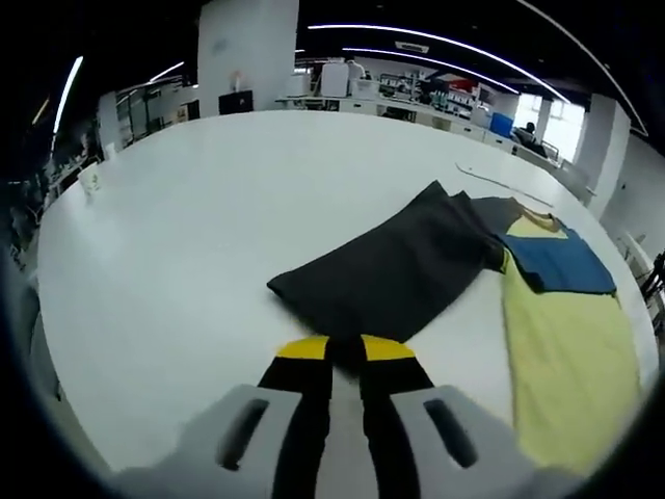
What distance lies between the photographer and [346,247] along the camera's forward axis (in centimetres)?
17.6

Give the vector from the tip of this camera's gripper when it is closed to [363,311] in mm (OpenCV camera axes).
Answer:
(16, -9, 9)

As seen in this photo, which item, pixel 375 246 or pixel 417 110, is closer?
pixel 375 246

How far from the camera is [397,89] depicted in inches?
185.65

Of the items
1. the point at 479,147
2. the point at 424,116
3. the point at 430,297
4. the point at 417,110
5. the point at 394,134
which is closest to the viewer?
the point at 430,297

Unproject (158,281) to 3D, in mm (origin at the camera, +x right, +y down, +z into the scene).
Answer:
(-155, 31, 135)

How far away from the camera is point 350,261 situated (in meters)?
0.16

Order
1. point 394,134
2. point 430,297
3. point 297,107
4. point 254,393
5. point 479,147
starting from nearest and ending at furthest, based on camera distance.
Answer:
point 254,393, point 430,297, point 394,134, point 479,147, point 297,107

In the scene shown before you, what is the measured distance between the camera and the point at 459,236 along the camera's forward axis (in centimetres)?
17.8

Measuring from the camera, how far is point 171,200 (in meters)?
0.23

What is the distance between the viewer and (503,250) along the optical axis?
0.18m

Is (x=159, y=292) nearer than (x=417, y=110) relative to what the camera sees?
Yes

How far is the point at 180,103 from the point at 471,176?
3.65m

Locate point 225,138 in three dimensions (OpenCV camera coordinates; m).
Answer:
(-0.318, -0.291, 0.491)

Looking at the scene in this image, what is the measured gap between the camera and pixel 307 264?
15.9 centimetres

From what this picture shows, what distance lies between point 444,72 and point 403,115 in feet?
8.20

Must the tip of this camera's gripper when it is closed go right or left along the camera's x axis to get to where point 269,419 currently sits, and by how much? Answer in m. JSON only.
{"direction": "left", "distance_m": 0.020}

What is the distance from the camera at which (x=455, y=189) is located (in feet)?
1.00

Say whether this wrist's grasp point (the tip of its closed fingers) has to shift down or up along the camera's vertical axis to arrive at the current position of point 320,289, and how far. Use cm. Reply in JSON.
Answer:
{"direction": "up", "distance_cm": 2.1}

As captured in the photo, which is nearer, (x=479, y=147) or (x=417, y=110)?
(x=479, y=147)

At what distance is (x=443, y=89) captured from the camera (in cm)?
433.3

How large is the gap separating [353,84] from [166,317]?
7.799ft

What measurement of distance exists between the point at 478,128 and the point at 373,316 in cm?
253.3

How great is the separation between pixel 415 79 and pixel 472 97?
1.67 metres

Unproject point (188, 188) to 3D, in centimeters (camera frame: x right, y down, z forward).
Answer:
(-22.8, -8.4, 26.1)

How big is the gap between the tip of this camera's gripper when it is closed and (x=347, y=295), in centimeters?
2.5

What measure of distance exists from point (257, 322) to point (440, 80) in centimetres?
652.5
